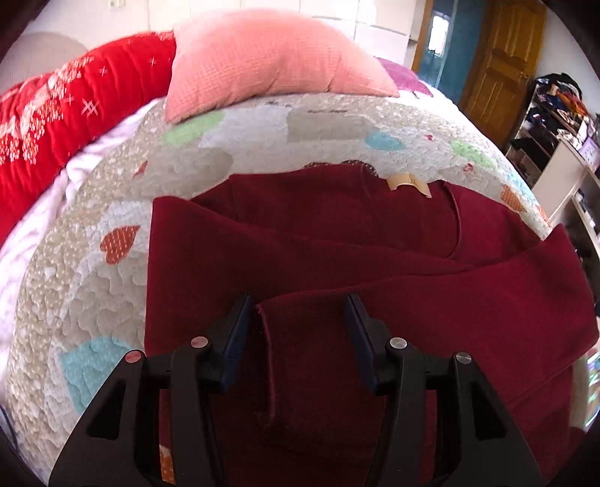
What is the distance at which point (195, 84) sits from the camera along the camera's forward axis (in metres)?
0.23

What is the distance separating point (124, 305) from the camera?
0.13m

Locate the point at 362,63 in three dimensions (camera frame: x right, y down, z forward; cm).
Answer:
(11.7, -32.2, 30.3)

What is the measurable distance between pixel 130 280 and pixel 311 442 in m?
0.16

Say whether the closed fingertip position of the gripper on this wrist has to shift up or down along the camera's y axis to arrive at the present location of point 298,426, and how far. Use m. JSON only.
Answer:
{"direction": "down", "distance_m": 0.051}

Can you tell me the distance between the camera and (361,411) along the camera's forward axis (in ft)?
0.29

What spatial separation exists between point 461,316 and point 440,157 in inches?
8.99

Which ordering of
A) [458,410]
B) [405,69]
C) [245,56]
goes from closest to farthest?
[458,410], [245,56], [405,69]

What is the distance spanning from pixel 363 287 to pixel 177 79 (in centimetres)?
35.0

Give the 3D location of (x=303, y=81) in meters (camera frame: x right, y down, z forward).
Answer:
(0.011, -0.265, 0.305)

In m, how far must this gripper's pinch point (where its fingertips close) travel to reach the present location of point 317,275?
0.02

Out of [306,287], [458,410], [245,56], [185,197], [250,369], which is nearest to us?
[458,410]

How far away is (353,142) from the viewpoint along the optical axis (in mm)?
247

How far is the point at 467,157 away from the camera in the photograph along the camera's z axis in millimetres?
264

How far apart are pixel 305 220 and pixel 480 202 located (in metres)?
0.20

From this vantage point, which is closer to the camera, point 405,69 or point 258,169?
point 258,169

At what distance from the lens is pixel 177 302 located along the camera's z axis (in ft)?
0.35

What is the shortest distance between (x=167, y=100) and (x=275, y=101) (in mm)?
162

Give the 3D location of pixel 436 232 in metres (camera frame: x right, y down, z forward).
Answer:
(0.118, -0.011, 0.170)

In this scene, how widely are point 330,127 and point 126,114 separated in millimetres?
399

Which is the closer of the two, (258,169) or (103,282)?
(103,282)

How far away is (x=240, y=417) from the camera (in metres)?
0.09

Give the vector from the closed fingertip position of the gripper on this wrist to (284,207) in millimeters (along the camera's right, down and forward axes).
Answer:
(-9, -62, 34)

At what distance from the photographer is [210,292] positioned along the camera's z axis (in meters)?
0.11

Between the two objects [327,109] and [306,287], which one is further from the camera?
[327,109]

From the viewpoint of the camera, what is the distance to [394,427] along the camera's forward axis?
41 mm

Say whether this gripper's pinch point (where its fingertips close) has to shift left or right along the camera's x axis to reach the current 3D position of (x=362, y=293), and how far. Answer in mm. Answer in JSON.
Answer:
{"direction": "right", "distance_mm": 37}
